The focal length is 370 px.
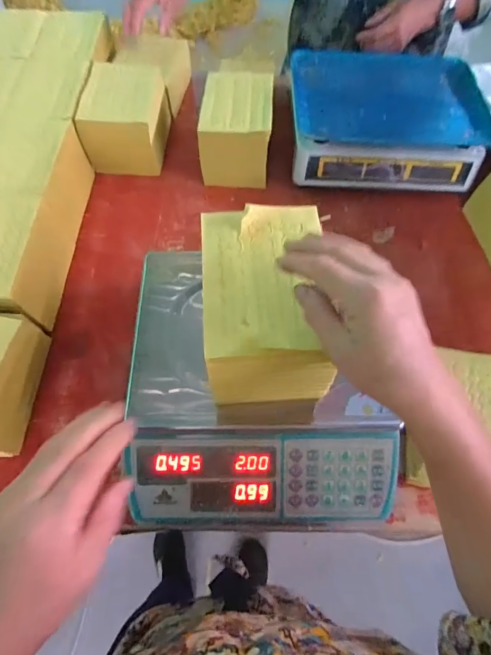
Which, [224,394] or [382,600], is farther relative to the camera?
[382,600]

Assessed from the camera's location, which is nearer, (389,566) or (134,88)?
(134,88)

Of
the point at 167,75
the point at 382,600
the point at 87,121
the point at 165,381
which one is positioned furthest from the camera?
the point at 382,600

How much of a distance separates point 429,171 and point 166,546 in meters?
1.181

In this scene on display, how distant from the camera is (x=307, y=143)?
608mm

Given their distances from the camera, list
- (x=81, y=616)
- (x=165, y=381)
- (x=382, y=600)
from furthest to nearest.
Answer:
(x=382, y=600) > (x=81, y=616) > (x=165, y=381)

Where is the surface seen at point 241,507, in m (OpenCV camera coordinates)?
(-0.005, 0.198, 0.411)

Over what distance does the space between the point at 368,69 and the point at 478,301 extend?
1.513ft

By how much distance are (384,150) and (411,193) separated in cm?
10.8

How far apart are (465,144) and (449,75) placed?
0.481 ft

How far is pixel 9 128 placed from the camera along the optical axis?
55.8 cm

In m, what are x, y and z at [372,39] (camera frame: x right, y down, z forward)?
(0.252, -0.572, 0.743)

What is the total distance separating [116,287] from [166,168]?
0.275 meters

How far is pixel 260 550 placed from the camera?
3.770 feet

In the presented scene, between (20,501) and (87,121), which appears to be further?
(87,121)

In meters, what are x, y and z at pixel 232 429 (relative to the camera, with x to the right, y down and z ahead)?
(-0.014, 0.112, 0.408)

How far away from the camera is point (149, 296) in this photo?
0.457 metres

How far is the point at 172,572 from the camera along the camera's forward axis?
3.600ft

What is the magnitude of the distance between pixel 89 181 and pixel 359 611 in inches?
51.33

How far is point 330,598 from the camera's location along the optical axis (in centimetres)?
109.9

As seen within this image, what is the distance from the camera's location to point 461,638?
0.288 m

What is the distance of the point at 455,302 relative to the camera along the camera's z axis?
580mm

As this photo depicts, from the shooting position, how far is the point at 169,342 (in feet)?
1.455
